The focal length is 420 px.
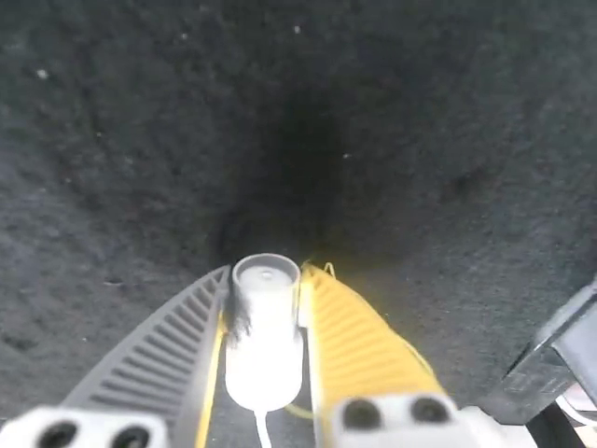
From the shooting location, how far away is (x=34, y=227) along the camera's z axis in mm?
110

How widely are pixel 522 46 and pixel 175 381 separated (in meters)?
0.103

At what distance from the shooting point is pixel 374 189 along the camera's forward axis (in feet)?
0.366

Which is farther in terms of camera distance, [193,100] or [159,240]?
[159,240]

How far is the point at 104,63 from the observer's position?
0.089 metres

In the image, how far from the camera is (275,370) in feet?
0.401

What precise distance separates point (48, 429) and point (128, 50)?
0.072 meters

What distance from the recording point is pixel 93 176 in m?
0.103

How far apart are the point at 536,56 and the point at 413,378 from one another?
0.075 meters

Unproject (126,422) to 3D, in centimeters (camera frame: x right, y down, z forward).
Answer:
(-2.8, 3.5, 7.3)

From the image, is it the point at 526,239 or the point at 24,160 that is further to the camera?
the point at 526,239

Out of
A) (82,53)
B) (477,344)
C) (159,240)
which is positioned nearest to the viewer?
(82,53)

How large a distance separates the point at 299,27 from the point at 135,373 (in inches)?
3.09

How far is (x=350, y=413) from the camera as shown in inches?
3.02

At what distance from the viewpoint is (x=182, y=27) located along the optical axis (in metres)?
0.086

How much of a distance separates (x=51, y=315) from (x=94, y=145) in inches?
2.36

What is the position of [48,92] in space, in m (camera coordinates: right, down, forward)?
(-0.051, -0.027, 0.092)

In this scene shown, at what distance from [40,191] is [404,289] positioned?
106mm

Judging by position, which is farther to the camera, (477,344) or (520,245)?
(477,344)

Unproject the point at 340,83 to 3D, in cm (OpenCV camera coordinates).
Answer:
(1.2, -3.0, 9.4)

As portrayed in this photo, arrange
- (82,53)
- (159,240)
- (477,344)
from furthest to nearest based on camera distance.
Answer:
(477,344) → (159,240) → (82,53)

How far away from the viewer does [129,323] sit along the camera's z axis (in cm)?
13.1

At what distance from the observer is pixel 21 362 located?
0.139 metres
